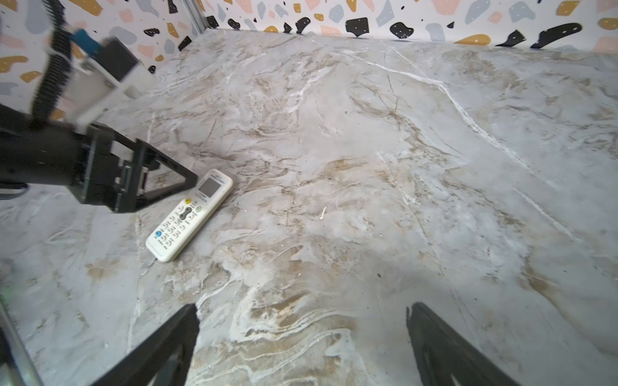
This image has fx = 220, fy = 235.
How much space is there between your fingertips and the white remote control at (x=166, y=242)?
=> Around 257 mm to the white remote control at (x=166, y=242).
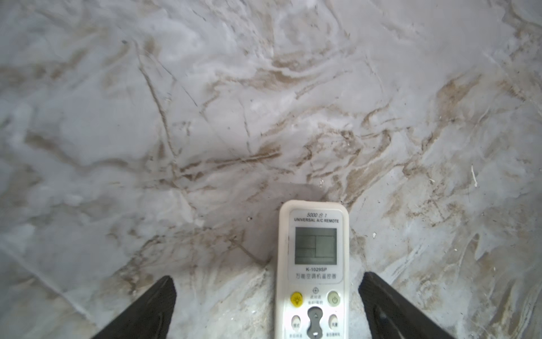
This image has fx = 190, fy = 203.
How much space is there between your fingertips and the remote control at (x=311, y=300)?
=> Around 51 mm to the remote control at (x=311, y=300).
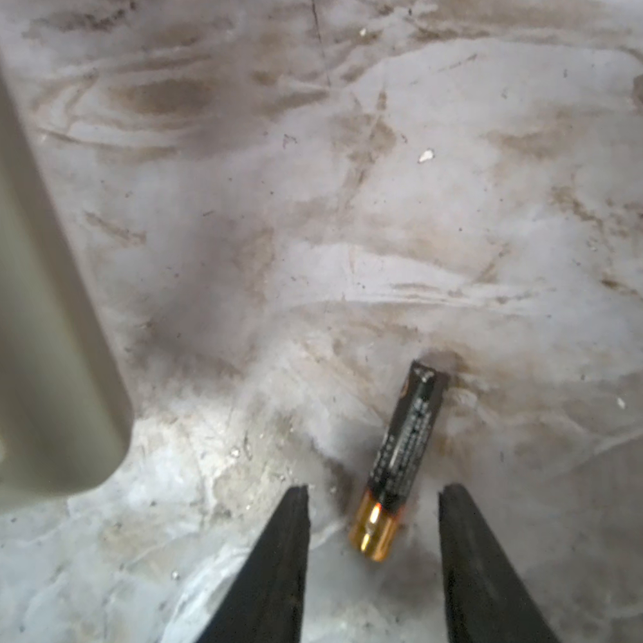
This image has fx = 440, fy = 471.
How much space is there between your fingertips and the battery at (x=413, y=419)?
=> Around 21 mm to the battery at (x=413, y=419).
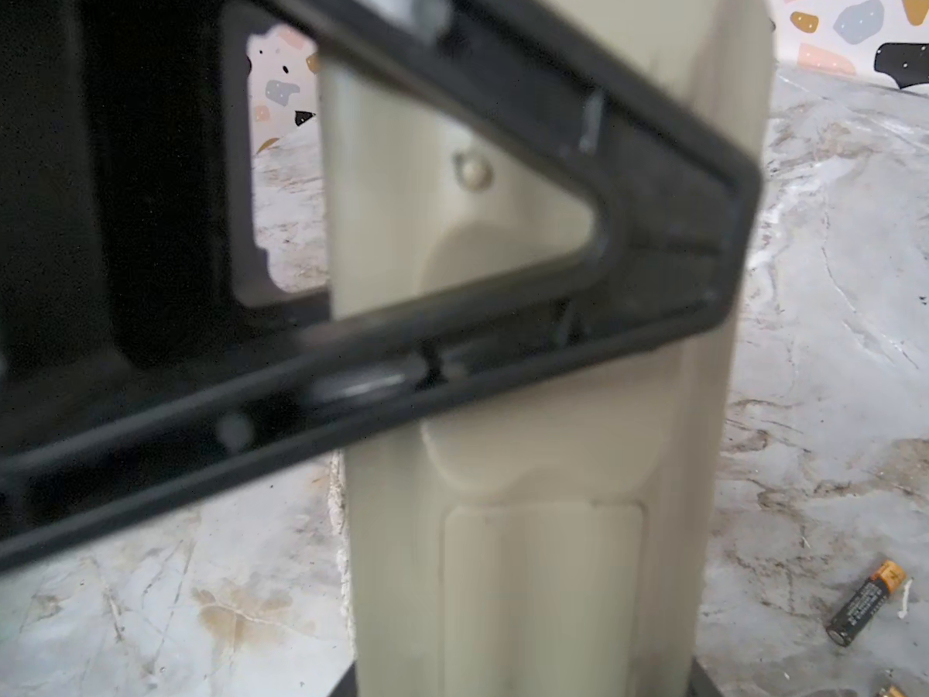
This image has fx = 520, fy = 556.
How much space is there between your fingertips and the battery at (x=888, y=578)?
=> Around 216 mm to the battery at (x=888, y=578).
